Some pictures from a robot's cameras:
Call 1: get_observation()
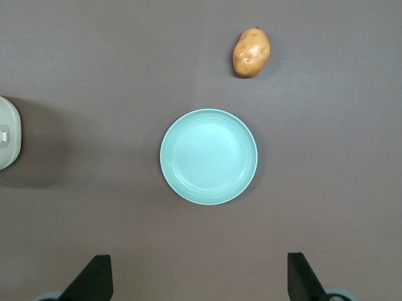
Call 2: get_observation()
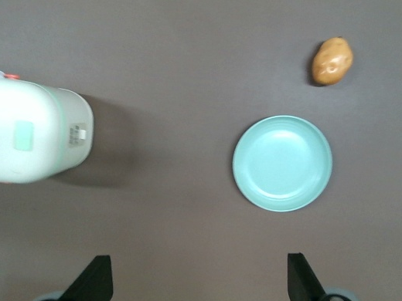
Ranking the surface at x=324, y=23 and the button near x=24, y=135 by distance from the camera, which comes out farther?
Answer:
The surface at x=324, y=23.
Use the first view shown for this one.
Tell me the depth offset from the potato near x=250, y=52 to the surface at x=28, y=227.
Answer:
0.131 metres.
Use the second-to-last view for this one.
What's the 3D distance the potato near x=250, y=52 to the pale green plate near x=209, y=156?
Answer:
0.220 metres.
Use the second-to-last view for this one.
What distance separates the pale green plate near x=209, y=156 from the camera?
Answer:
0.618 metres.
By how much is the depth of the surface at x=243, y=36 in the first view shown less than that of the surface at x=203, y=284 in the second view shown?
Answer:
0.104 metres.
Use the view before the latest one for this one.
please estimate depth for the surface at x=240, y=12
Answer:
0.586 metres.
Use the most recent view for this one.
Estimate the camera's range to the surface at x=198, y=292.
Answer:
0.665 metres.
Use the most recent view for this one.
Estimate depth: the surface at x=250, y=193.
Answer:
0.611 metres.
